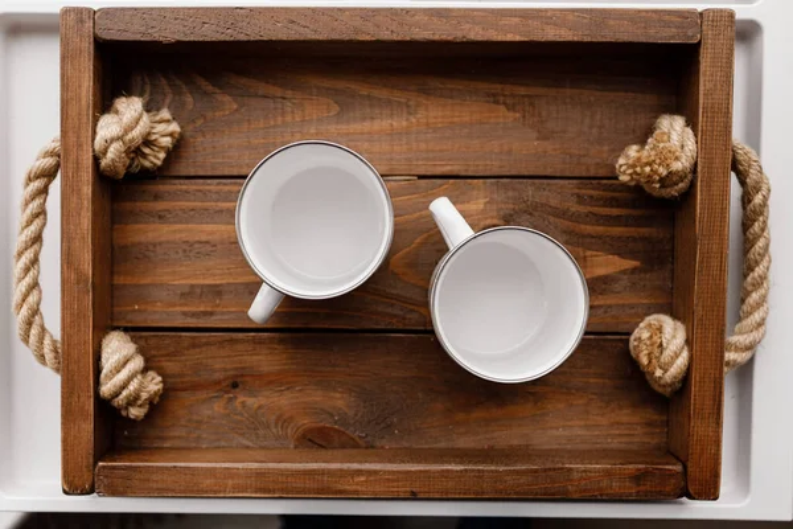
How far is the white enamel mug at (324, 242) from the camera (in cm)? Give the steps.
Edges: (313, 139), (313, 300)
Actual size ≈ 13.9 cm
Apparent size = 300 − 139 = 161 px
Focal length ≈ 680 px
Distance = focal length × actual size ÷ apparent size = 680 × 13.9 ÷ 161 = 58.7 cm
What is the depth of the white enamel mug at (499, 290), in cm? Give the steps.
Edges: (433, 200), (560, 365)
Actual size ≈ 17.9 cm
Apparent size = √((560 − 433)² + (365 − 200)²) = 208 px
Distance = focal length × actual size ÷ apparent size = 680 × 17.9 ÷ 208 = 58.5 cm
